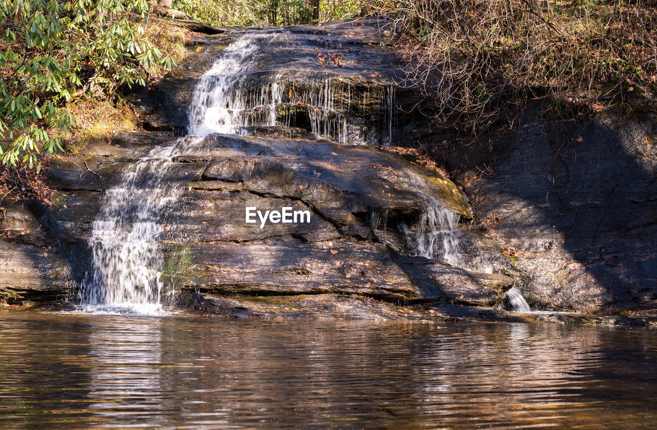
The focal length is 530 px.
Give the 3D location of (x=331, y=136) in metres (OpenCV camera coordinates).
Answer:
(0.09, -2.10, 14.18)

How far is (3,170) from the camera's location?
11.0 metres

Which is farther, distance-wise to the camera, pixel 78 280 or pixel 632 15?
pixel 632 15

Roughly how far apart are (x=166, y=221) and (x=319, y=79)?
238 inches

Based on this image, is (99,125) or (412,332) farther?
(99,125)

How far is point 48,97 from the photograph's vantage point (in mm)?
13547

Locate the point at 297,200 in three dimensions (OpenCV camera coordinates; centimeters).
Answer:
(-59, -29, 1017)

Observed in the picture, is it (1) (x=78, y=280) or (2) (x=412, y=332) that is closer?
(2) (x=412, y=332)

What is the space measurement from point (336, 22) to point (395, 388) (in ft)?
57.8

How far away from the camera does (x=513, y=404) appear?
2.69 meters

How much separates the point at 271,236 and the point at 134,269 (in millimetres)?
2418

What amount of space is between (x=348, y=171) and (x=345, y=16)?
45.0 ft

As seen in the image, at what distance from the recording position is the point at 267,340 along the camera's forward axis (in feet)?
17.4

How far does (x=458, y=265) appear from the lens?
10.5 meters

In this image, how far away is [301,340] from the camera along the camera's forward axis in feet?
17.5

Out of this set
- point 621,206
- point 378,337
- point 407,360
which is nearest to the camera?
point 407,360

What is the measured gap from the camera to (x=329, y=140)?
13391mm

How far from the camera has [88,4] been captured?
36.4 ft

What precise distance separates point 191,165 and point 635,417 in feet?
31.2

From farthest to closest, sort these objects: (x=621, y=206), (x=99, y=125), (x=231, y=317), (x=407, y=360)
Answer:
(x=99, y=125), (x=621, y=206), (x=231, y=317), (x=407, y=360)

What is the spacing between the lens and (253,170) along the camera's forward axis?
1062 centimetres

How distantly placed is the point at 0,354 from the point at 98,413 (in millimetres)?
2127

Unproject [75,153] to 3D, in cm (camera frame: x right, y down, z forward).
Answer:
(-567, -138, 1188)
